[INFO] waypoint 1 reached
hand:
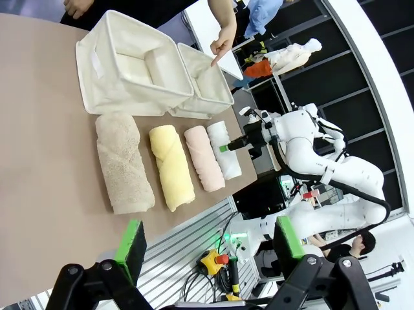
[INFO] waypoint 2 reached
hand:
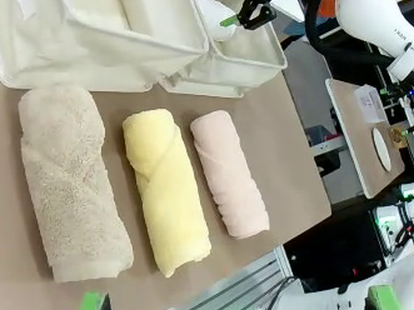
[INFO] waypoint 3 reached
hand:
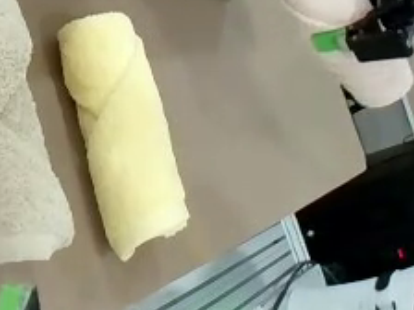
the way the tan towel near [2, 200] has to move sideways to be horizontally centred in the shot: right.
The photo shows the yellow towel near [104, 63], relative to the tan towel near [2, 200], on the right.
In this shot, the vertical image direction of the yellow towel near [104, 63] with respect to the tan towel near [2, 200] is up.
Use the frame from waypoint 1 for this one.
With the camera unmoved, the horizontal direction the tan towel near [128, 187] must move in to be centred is right.
